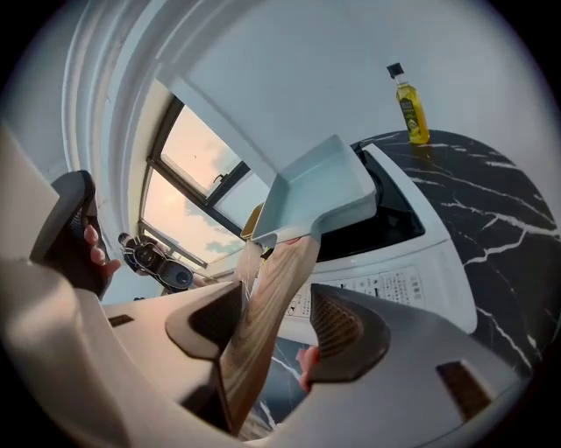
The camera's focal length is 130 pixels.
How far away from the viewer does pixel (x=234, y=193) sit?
approximately 1398mm
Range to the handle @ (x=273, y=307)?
approximately 77mm
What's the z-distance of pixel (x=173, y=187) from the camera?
approximately 1408mm
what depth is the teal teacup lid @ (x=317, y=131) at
not in view
